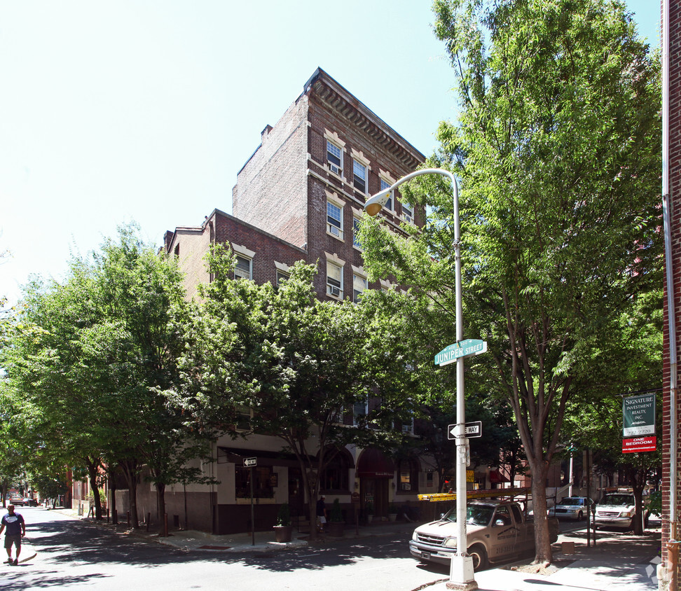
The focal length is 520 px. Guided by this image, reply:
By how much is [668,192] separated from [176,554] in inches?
650

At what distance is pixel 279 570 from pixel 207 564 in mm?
2404

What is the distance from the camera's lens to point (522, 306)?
12.7 metres

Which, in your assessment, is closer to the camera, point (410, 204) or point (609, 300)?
point (609, 300)

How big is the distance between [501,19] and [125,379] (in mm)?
16101

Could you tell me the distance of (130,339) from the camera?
1908 centimetres

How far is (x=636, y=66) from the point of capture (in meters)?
12.4

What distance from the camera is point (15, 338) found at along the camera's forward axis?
18281mm

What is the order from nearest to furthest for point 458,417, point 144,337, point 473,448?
point 458,417 < point 144,337 < point 473,448

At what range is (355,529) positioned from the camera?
24.2 m

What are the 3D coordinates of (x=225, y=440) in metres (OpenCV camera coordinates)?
(-4.90, 6.15, 22.08)

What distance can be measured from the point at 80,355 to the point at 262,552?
377 inches

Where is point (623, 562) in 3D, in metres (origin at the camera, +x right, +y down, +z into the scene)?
(7.25, 6.84, 13.30)

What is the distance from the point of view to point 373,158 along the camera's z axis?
3300cm

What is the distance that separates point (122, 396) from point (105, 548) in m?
5.39

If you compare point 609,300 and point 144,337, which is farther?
point 144,337

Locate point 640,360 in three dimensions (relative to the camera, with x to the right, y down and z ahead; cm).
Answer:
(803, 175, 1390)

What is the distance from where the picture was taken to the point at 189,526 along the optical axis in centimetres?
2291

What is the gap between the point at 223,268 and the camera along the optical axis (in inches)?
752

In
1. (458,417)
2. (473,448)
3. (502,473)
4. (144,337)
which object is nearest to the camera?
(458,417)

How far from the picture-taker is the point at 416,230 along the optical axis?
1577 centimetres

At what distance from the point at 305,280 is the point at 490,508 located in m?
10.1

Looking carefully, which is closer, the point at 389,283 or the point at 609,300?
the point at 609,300
